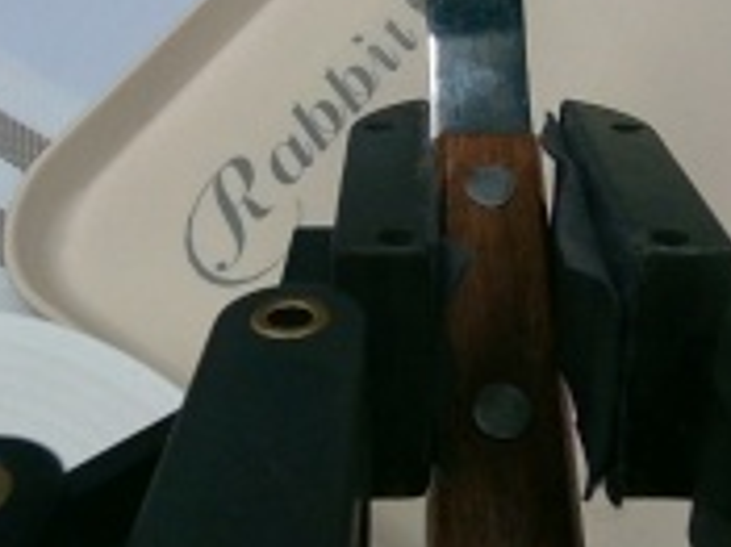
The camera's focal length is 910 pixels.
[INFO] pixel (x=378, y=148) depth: 100 mm
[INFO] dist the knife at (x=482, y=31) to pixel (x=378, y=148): 25 mm
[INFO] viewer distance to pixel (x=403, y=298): 82 mm
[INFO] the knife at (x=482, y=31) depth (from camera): 113 mm
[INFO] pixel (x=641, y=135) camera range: 101 mm
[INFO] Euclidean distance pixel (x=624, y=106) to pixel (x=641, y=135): 114 mm
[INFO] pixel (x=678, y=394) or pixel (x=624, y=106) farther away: pixel (x=624, y=106)
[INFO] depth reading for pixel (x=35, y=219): 227 mm
